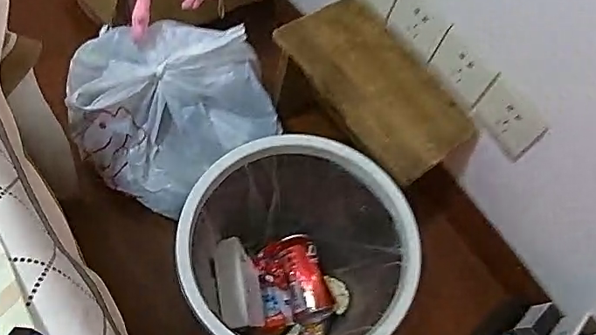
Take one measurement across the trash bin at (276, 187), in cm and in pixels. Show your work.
True size ≈ 25.1 cm
Opposite edges: (176, 253), (420, 253)
Size in pixels = 420 − 176 = 244 px
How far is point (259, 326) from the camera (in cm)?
65.7
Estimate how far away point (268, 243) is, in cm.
70.6
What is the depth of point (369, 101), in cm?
69.3
